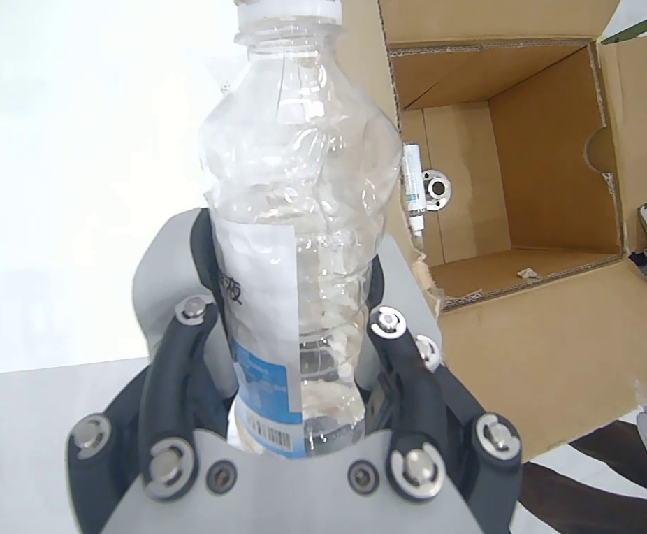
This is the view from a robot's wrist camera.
[request] Seen from the camera, which is farther off, the point at (86, 414) or the point at (274, 412)?
[reply] the point at (86, 414)
[request] Distance of the point at (197, 472) from the lens?
[reply] about 5.9 cm
[request] The point at (538, 528) or the point at (146, 303), which one's closer?
[reply] the point at (146, 303)
